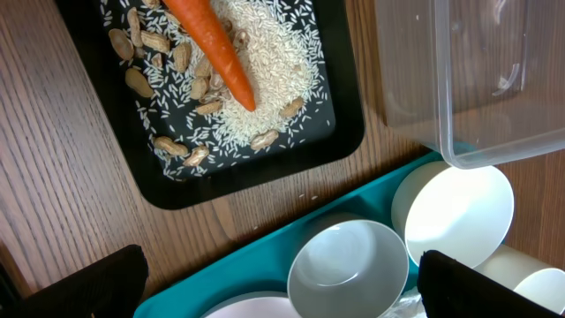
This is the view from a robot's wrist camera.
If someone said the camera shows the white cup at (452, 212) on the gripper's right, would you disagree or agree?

agree

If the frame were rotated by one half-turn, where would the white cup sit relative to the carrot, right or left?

left

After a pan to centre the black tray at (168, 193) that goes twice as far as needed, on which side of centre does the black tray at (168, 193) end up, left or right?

right

